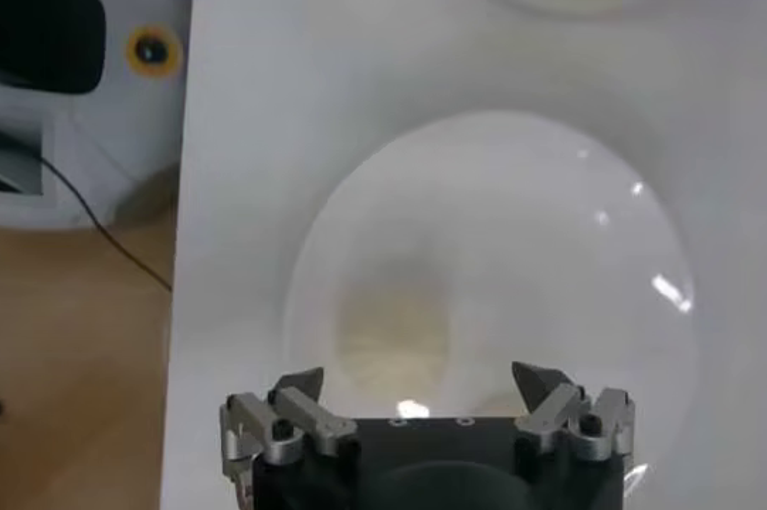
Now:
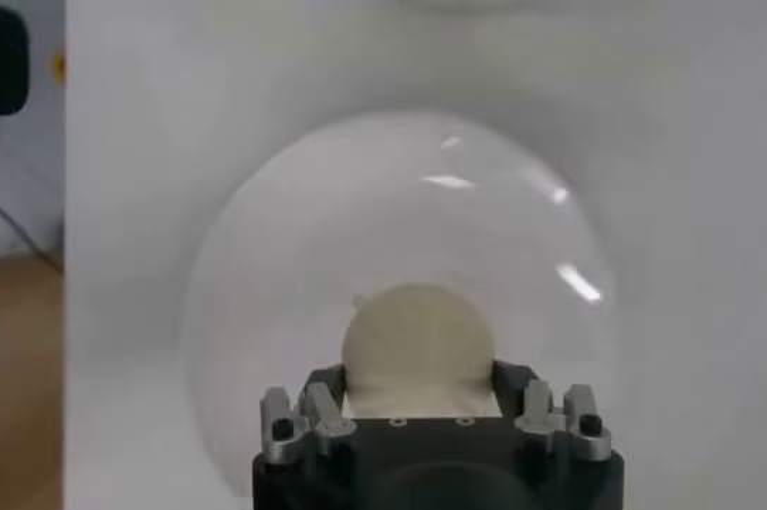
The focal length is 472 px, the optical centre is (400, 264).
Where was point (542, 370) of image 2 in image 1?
[616, 371]
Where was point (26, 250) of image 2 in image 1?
[89, 224]
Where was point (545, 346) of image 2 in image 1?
[621, 348]
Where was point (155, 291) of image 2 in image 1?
[257, 268]
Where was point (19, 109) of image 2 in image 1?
[92, 89]
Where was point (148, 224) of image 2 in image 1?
[255, 204]
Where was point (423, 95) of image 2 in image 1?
[519, 95]
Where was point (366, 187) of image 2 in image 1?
[462, 182]
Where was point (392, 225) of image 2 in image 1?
[483, 220]
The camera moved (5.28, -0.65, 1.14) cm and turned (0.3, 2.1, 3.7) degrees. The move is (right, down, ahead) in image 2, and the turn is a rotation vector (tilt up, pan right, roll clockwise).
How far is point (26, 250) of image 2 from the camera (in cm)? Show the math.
Same point in image 1: (89, 224)
Lens distortion: small
With the camera's turn undone = (89, 224) rotated by (-0.3, -2.1, -3.7) degrees = (62, 247)
Disparity in x = 62 - 26 = 36 px
Pixels from centre = 62 - 400 = -338 px
Depth = (focal length * move right - pixels from centre * move ahead) / disparity = (472 * 5.28 - (-338) * 1.14) / 36 = (2492.16 - (-385.32)) / 36 = 2877.48 / 36 = 79.9 cm
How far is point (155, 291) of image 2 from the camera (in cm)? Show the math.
Same point in image 1: (257, 268)
Lens distortion: small
With the camera's turn undone = (257, 268) rotated by (-0.3, -2.1, -3.7) degrees = (239, 280)
Disparity in x = 239 - 155 = 84 px
Pixels from centre = 239 - 400 = -161 px
Depth = (focal length * move right - pixels from centre * move ahead) / disparity = (472 * 5.28 - (-161) * 1.14) / 84 = (2492.16 - (-183.54)) / 84 = 2675.7 / 84 = 31.9 cm
